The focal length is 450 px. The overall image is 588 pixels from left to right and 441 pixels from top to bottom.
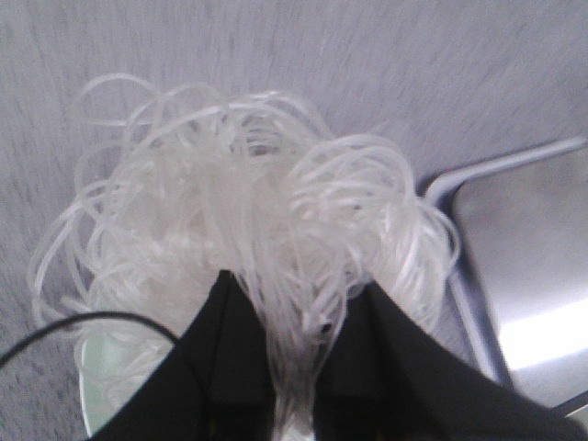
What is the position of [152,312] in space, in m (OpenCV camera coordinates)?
(-0.049, 0.039, 0.157)

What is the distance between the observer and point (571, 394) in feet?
0.89

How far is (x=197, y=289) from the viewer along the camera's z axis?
0.460 ft

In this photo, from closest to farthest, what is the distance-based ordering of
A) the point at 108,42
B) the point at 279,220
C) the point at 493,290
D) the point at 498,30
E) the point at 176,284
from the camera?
the point at 279,220 < the point at 176,284 < the point at 493,290 < the point at 108,42 < the point at 498,30

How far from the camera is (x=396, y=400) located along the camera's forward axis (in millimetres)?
75

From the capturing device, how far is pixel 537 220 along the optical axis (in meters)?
0.30

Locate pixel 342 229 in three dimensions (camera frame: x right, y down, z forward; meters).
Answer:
(0.013, 0.008, 0.127)

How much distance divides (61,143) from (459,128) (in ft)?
0.94

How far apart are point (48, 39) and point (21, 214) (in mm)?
115

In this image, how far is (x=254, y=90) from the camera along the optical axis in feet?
1.05

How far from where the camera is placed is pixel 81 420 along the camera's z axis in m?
0.24

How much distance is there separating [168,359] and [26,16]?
0.976 feet

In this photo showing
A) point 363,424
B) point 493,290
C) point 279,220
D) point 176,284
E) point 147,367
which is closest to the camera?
point 363,424

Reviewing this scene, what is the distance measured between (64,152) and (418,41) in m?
0.28

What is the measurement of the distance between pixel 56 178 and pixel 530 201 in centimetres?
30.4

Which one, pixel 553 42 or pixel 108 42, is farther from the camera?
pixel 553 42

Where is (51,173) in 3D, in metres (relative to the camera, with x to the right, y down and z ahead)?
(-0.144, -0.016, 0.269)

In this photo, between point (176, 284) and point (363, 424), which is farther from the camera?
point (176, 284)

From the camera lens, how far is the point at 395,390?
2.98 inches

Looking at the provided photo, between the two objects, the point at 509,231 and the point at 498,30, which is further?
the point at 498,30

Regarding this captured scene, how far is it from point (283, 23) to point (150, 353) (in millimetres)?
259

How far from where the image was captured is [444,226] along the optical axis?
30.4cm

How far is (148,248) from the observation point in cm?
15.3
